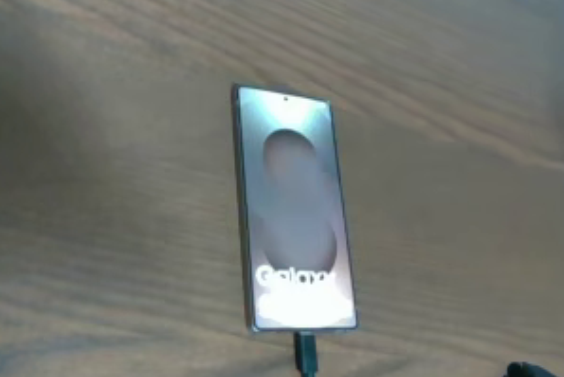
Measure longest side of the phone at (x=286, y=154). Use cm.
15.9

